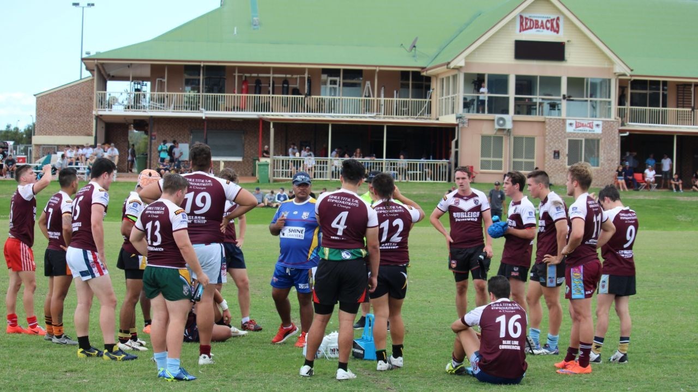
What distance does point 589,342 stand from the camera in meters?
8.02

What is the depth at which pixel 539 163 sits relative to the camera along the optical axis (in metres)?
39.6

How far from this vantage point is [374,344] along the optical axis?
8.70m

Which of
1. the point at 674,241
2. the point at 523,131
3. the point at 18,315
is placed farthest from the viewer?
the point at 523,131

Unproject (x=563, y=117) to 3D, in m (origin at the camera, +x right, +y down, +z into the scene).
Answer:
(11.55, -4.21, 39.22)

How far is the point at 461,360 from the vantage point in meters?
7.85

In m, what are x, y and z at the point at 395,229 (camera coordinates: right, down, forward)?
(0.54, 0.39, 8.45)

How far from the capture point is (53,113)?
43625mm

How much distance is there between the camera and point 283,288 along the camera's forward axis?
9.38 m

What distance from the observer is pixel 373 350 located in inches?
343

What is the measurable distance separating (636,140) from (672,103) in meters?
3.03

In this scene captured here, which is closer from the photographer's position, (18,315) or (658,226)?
(18,315)

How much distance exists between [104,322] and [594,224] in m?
5.61

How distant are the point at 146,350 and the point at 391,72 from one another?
35750mm

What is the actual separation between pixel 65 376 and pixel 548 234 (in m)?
5.69

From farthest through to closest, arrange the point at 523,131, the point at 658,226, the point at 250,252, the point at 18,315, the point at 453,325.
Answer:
the point at 523,131
the point at 658,226
the point at 250,252
the point at 18,315
the point at 453,325

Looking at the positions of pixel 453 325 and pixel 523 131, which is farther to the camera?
pixel 523 131

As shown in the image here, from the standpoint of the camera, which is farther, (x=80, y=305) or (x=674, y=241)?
(x=674, y=241)

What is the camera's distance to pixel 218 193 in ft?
27.2

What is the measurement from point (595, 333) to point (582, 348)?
610 millimetres

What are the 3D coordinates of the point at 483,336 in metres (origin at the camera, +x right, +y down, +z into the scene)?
(1.38, 1.45, 7.51)

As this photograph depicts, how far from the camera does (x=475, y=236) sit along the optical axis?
9922 millimetres

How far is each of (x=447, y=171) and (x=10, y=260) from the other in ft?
103
